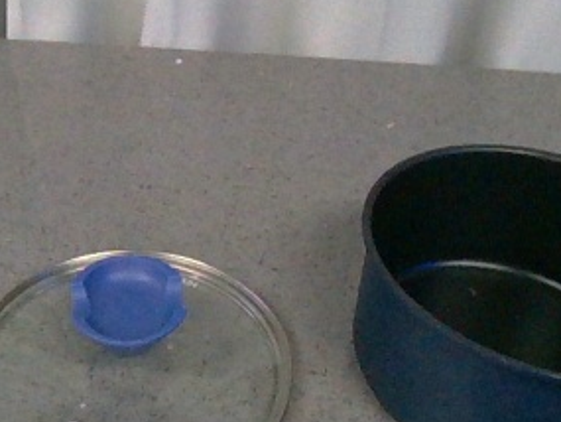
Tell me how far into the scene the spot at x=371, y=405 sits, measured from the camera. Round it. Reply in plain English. 41 cm or so.
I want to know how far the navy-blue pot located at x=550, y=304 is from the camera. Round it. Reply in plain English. It's 48 cm away.
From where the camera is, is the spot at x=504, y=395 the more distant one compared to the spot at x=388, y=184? No.
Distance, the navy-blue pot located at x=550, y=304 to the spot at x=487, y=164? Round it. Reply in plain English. Roughly 9 cm in a straight line.
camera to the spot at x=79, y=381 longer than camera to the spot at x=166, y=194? No.
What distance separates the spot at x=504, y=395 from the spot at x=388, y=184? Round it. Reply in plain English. About 13 cm.
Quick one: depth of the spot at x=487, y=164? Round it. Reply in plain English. 45 cm.
